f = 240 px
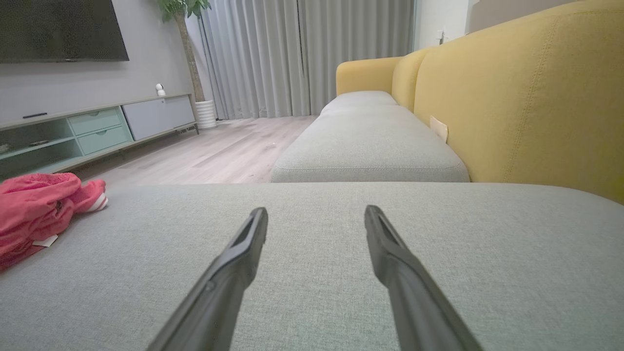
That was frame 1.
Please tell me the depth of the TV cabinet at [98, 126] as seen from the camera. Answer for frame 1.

1.89 m

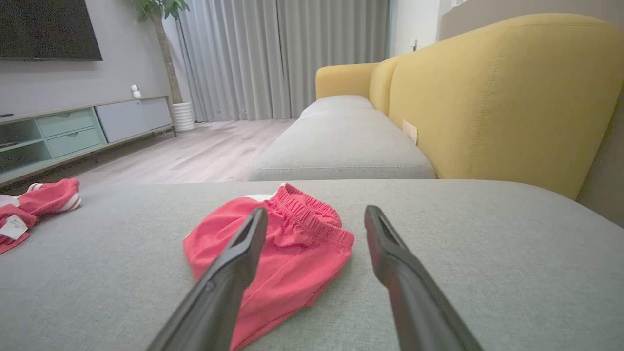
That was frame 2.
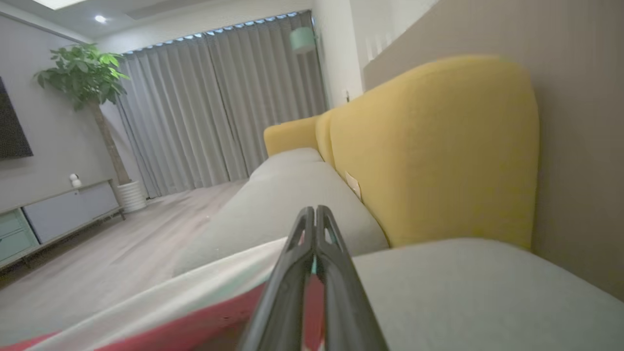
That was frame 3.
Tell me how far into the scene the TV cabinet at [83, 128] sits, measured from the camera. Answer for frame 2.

1.89 m

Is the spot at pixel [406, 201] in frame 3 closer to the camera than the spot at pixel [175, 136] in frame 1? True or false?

true

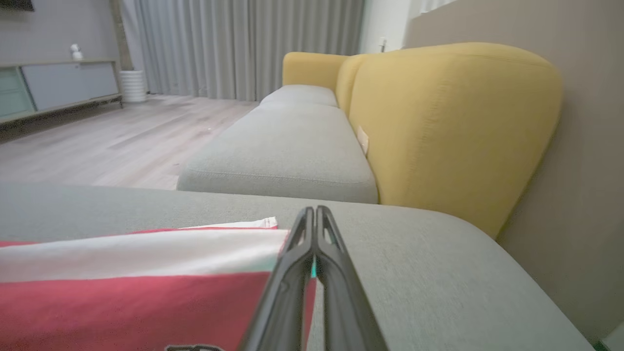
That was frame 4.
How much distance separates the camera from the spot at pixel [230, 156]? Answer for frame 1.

2.06 m

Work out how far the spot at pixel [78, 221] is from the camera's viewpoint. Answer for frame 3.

2.17 m

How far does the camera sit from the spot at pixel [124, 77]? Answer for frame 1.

2.46 m

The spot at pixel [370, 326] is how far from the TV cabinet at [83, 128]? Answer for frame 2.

2.64 m

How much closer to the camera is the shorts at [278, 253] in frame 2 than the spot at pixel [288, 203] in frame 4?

0.23 m

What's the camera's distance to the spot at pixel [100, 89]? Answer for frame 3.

2.67 m

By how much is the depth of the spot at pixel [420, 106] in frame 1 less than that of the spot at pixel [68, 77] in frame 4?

0.64 m

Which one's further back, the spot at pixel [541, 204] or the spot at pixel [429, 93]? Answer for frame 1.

the spot at pixel [429, 93]

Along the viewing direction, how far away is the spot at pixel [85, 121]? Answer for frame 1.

1.79 m

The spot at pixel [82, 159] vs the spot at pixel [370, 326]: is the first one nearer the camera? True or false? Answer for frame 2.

false

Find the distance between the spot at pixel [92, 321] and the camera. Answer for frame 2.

0.22 m

